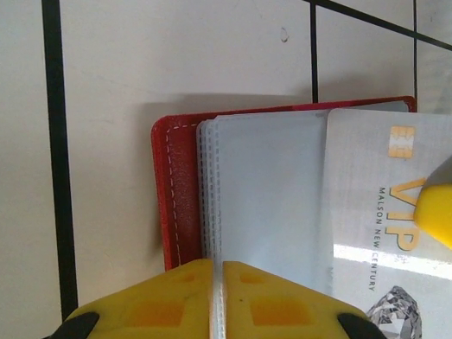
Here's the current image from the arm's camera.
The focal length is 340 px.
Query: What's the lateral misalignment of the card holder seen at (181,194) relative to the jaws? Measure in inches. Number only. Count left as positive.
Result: 0.4
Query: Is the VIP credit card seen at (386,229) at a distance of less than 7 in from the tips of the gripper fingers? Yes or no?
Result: Yes.
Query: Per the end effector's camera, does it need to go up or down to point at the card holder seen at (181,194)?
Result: up
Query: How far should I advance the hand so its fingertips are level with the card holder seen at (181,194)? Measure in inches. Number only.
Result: 0.3
